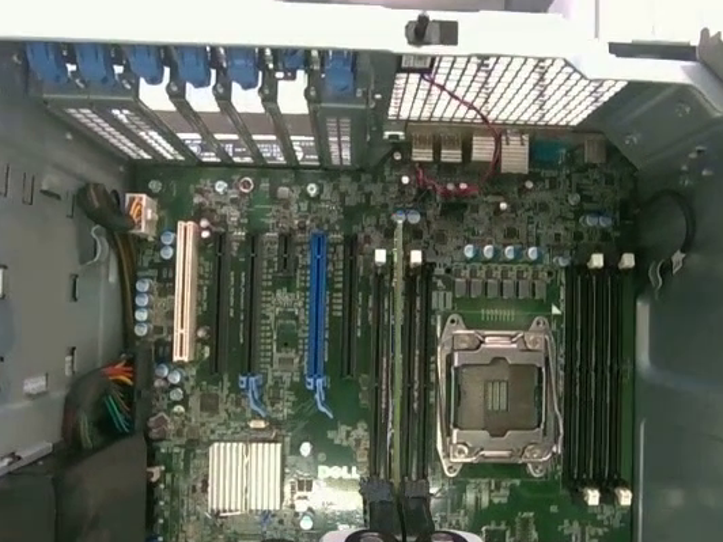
Would you say the motherboard at (330, 429) is behind the surface at (309, 74), depth-wise, from the camera's view? Yes or no?
Answer:
yes
Between the motherboard at (330, 429) and the surface at (309, 74), how far is it? Roughly is fine. Tell me briefly.
Answer:
Looks like 8 inches.
Can you measure the surface at (254, 382) to the surface at (6, 400)? Roughly is fine. Tell me briefly.
Answer:
About 5 inches.
